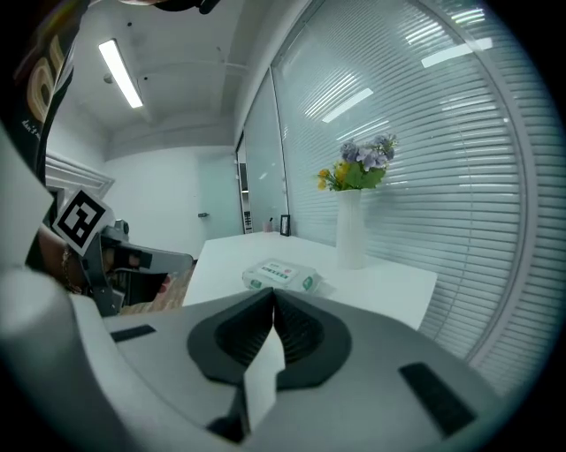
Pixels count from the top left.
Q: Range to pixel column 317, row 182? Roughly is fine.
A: Approx. 69 cm
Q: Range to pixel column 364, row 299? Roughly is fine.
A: Approx. 23 cm
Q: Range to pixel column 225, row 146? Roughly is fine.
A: Approx. 254 cm
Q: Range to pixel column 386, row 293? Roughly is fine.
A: Approx. 23 cm
